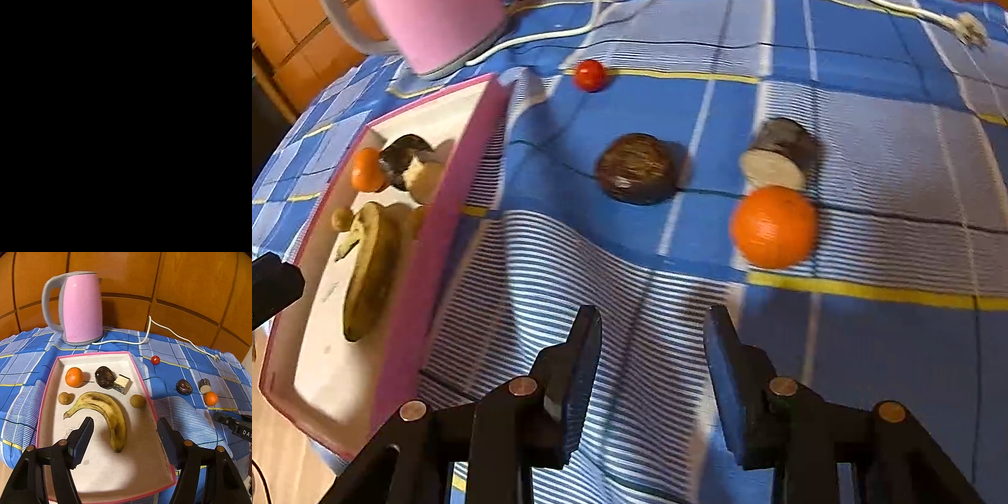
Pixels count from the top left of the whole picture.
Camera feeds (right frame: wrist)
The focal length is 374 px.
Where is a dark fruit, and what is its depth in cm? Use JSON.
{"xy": [637, 169], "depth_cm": 19.6}
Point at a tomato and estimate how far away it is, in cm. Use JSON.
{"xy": [591, 74], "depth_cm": 26.6}
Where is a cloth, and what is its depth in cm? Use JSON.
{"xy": [931, 338], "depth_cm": 13.0}
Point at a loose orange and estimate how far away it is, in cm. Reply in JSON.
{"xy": [774, 224], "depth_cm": 15.0}
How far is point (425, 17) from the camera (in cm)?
31.4
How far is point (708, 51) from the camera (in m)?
0.284
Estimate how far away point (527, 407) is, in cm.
7.0
